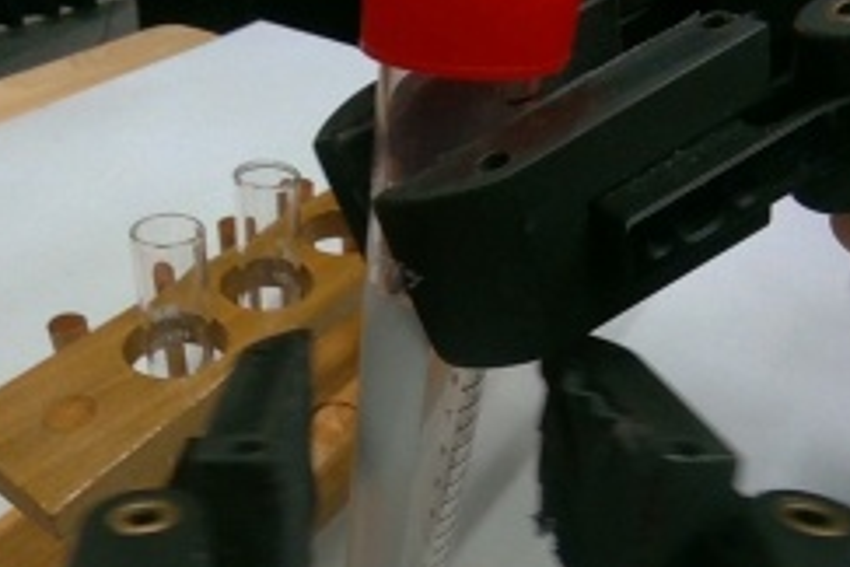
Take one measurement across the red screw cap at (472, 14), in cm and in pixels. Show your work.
Actual size: about 1.7 cm
Edge pixels: (365, 14), (575, 14)
Apparent size = 575 - 365 = 210 px
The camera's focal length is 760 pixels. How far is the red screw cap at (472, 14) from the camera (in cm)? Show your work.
Depth = focal length * actual size / apparent size = 760 * 1.7 / 210 = 6.2 cm
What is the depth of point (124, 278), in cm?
32.7
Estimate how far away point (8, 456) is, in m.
0.14
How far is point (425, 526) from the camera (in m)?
0.10
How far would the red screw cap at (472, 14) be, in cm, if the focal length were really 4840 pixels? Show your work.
Depth = focal length * actual size / apparent size = 4840 * 1.7 / 210 = 39.2 cm
